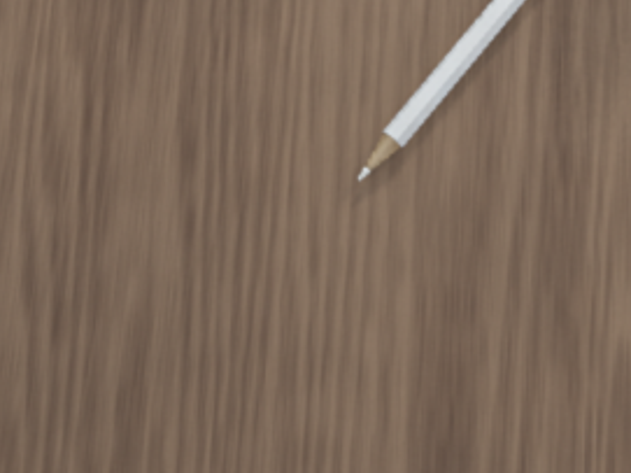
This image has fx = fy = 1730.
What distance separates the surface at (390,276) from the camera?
0.735 m.

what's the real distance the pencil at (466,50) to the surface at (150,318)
0.179 m.

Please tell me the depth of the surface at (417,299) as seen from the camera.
0.731 m.

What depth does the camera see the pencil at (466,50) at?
0.749 m.

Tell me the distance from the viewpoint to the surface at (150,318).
0.741 m.

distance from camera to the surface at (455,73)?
0.748 m.

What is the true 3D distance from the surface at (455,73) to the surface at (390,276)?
0.093 m.

